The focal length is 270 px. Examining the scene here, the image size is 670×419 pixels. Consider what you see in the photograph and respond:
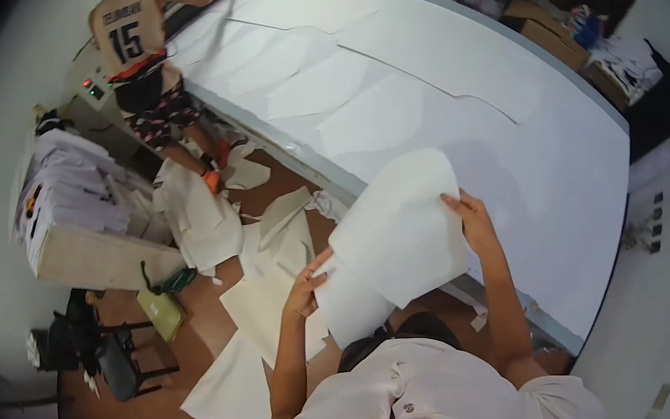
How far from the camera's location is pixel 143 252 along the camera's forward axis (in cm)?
133.2

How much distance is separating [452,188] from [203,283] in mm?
1580

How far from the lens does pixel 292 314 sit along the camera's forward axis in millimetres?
463

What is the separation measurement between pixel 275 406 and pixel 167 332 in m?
1.573

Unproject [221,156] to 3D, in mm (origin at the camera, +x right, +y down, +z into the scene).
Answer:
(-770, -366, 1658)

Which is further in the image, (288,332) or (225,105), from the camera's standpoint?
(225,105)

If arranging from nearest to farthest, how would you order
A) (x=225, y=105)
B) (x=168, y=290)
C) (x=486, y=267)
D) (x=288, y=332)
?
(x=486, y=267)
(x=288, y=332)
(x=225, y=105)
(x=168, y=290)

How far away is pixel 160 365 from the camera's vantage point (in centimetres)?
146.7

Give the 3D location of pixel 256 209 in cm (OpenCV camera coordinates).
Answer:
(-47.1, -0.3, 154.6)

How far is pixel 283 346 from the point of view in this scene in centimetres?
43.8

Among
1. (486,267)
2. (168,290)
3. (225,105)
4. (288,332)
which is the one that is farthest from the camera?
(168,290)

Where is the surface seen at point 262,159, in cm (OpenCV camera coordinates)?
(-45.9, -31.6, 160.7)

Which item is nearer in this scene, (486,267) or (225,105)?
(486,267)

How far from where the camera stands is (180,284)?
4.888 ft

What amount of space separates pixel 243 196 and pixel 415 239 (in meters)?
1.353

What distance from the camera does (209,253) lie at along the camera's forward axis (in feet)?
4.804

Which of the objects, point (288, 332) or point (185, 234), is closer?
point (288, 332)

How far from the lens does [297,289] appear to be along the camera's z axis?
46.4 centimetres

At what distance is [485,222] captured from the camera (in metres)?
0.384

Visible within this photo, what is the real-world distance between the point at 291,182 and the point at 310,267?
1139 mm

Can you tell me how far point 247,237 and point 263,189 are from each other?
0.306 m

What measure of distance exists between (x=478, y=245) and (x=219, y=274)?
149.0 centimetres

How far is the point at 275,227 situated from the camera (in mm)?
1435
